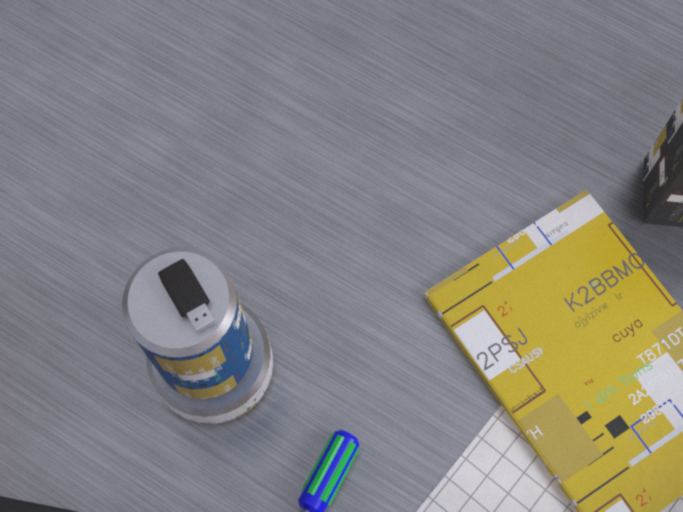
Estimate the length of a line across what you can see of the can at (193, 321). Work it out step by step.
True size ≈ 6.3 cm
Edges: (136, 340), (241, 307)
Size in pixels = √((241 − 136)² + (340 − 307)²) = 110 px
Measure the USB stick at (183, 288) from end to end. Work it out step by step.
True size ≈ 4.2 cm
Edges: (170, 265), (206, 327)
Size in pixels = √((206 − 170)² + (327 − 265)²) = 72 px
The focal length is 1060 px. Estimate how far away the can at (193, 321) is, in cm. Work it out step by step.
Distance = focal length × true size ÷ size in pixels = 1060 × 6.3 ÷ 110 = 60.7 cm
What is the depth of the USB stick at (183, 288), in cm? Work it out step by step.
Distance = focal length × true size ÷ size in pixels = 1060 × 4.2 ÷ 72 = 61.8 cm
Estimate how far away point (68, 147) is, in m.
0.81
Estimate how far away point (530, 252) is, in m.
0.77
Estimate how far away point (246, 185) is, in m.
0.80
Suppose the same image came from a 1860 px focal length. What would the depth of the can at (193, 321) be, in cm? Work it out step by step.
Distance = focal length × true size ÷ size in pixels = 1860 × 6.3 ÷ 110 = 106.5 cm
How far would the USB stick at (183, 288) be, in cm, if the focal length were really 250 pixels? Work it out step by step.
Distance = focal length × true size ÷ size in pixels = 250 × 4.2 ÷ 72 = 14.6 cm
